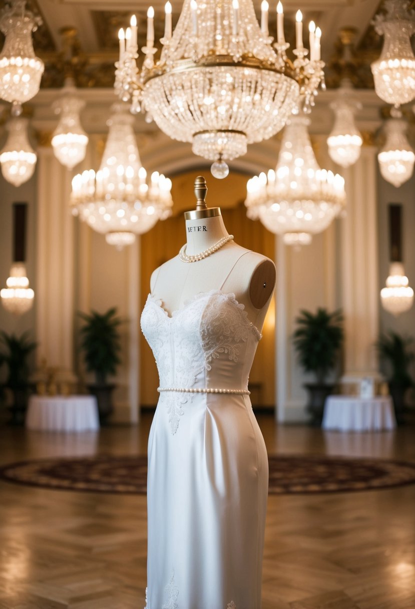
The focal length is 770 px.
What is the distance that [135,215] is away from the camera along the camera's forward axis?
9.52 meters

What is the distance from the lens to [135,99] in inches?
205

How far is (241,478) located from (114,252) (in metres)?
10.4

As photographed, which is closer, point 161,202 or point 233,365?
point 233,365

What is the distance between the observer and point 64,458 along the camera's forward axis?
8016mm

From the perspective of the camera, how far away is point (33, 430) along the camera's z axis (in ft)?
35.6

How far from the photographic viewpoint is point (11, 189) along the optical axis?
1280 centimetres

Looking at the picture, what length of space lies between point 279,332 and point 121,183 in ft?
14.7

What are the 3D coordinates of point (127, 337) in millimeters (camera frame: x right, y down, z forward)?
(-1300, 544, 12586)

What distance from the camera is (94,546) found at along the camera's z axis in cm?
431

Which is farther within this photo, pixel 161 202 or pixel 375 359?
pixel 375 359

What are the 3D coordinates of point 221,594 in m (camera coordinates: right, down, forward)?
(0.05, 0.93, 2.48)

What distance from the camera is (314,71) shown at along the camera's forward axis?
499 cm

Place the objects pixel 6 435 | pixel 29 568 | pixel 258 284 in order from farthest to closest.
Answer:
pixel 6 435 > pixel 29 568 > pixel 258 284

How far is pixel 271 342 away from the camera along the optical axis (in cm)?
1573

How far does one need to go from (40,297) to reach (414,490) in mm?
7742

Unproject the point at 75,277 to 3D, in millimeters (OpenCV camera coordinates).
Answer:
(-2154, -438, 12609)

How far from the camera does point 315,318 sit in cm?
1217

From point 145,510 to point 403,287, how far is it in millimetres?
6822

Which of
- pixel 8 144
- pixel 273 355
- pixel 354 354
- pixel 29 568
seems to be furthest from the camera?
pixel 273 355

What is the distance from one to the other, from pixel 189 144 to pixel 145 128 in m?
0.78

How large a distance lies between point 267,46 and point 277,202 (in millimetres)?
4160

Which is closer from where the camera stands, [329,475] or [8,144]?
[329,475]
